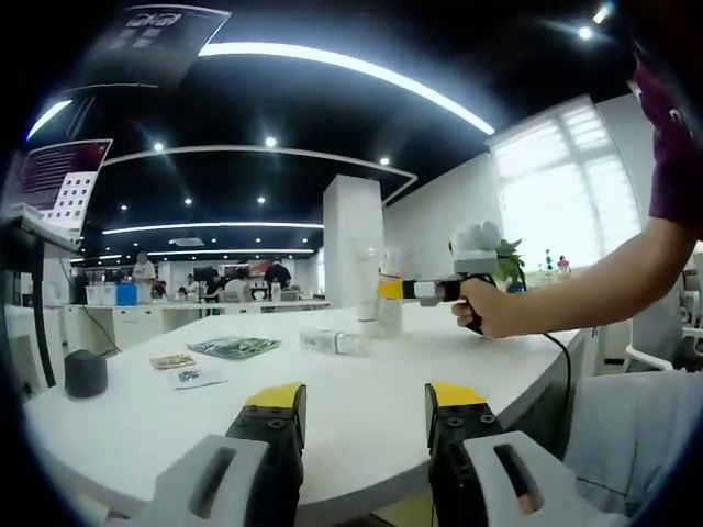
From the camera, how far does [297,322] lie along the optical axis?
0.632 metres

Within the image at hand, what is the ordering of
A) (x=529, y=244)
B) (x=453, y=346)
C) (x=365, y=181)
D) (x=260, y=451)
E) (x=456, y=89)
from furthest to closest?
(x=365, y=181)
(x=529, y=244)
(x=456, y=89)
(x=453, y=346)
(x=260, y=451)

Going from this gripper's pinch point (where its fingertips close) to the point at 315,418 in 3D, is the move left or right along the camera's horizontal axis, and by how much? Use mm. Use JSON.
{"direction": "left", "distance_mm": 28}

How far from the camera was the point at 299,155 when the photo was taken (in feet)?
8.858

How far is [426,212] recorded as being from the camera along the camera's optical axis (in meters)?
3.333

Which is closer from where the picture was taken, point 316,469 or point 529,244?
point 316,469

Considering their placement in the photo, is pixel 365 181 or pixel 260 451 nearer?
pixel 260 451

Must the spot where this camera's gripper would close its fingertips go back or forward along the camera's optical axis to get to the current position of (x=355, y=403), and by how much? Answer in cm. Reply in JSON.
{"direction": "forward", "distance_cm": 3.3}

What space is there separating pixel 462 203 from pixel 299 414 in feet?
10.213

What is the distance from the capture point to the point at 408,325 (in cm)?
48.8

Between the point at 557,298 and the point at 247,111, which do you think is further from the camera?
the point at 247,111

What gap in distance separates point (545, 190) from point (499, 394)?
2.542 metres

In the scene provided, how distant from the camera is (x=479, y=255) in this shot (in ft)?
0.936

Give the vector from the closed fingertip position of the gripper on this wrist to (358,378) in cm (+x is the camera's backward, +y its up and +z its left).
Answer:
(-8.7, -5.0, 0.0)

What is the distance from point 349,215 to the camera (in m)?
3.033

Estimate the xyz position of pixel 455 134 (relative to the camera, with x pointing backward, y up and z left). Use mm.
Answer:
(-2244, 1676, -1125)

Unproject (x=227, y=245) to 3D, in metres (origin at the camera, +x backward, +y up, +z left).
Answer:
(-4.926, 0.712, 3.209)

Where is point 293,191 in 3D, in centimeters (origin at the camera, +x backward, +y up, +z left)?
(-352.3, 136.1, 109.8)

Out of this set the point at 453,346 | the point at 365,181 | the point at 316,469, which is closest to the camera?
the point at 316,469

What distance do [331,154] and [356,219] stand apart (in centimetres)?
93.5

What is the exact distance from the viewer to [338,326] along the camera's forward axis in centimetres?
52.9

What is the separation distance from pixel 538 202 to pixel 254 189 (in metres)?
3.907

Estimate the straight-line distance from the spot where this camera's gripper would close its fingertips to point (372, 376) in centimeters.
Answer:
10.3

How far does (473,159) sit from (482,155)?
15.3cm

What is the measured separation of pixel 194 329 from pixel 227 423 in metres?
0.500

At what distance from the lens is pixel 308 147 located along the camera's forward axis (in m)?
2.544

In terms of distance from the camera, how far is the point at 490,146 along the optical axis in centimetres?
223.0
